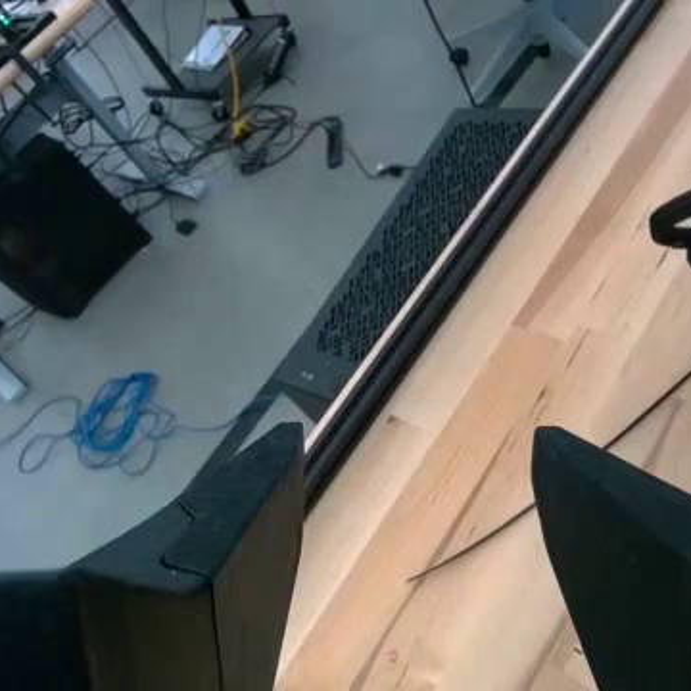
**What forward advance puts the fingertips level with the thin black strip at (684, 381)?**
258 millimeters

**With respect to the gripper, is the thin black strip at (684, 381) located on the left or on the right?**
right

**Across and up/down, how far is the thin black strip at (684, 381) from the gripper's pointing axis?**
right by 183 millimeters, then down by 91 millimeters

